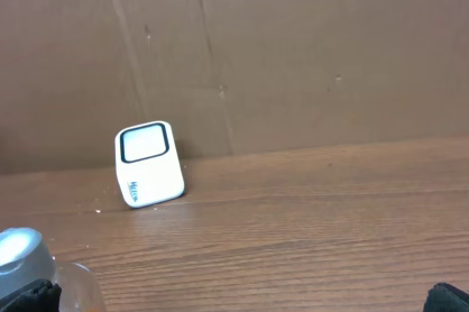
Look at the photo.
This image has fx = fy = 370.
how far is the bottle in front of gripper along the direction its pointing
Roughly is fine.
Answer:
Approx. 0.07 meters.
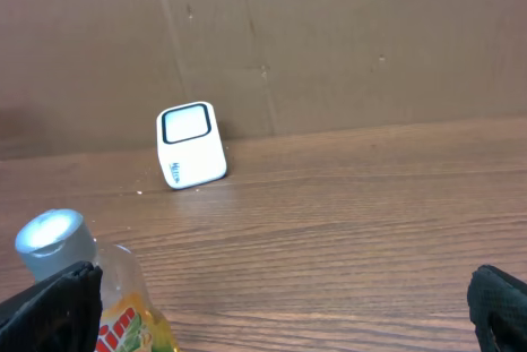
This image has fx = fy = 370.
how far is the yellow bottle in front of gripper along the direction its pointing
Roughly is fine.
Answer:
Approx. 0.07 meters.
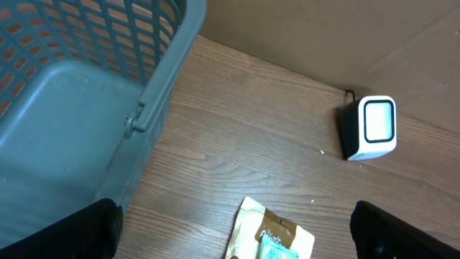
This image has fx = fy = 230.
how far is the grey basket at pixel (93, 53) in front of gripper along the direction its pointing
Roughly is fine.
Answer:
Approx. 0.33 meters.
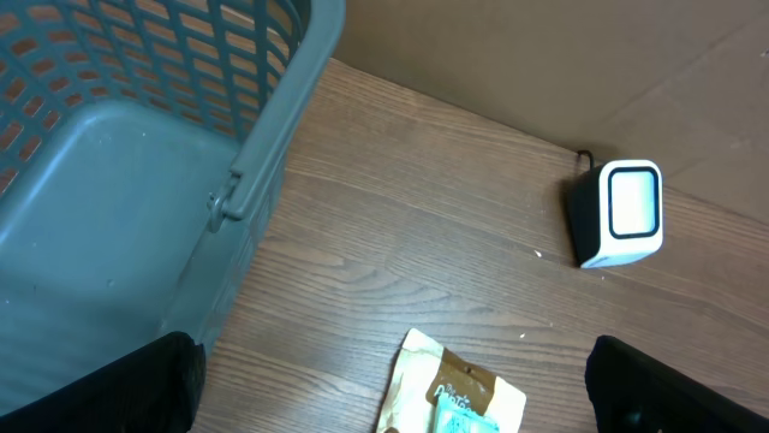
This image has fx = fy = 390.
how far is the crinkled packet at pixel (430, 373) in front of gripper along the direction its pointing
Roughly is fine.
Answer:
Approx. 0.23 meters.
